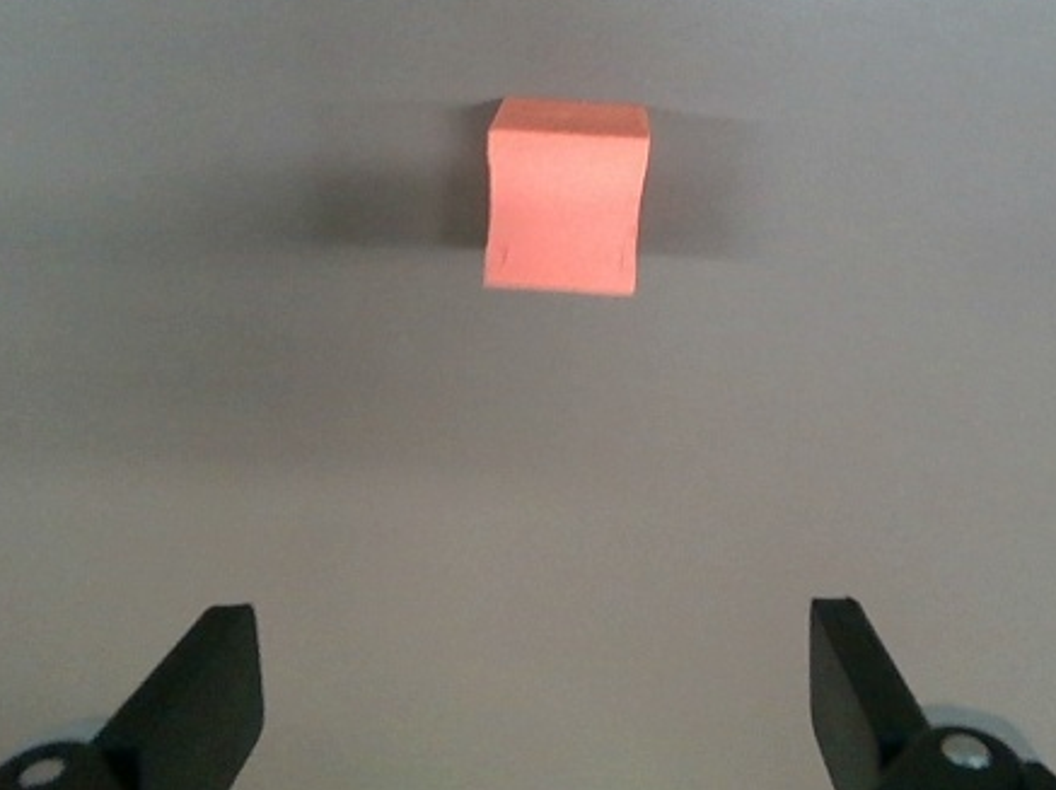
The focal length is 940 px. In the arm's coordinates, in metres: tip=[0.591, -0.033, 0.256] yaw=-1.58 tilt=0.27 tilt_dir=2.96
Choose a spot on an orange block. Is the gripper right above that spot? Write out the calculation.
Orange block: pixel (569, 163)
Going straight down, the gripper lands at: (590, 225)
Offset right in the picture ≈ -0.008 m
Offset up in the picture ≈ 0.025 m
Picture right, in the arm's axes = (cos(yaw), sin(yaw)) = (cos(-1.58), sin(-1.58)) = (-0.009, -1.000)
Picture up, in the arm's axes = (-sin(yaw), cos(yaw)) = (1.000, -0.009)
Move = offset right · picture right + offset up · picture up = -0.008 · (-0.009, -1.000) + 0.025 · (1.000, -0.009) = (0.025, 0.008) m
Target = tip + move = (0.591, -0.033) + (0.025, 0.008) = (0.616, -0.025) m
Length of the move = √(0.025² + 0.008²) = 0.026 m
Lined up (within 0.02 m)? 0.026 ≥ 0.02, so no
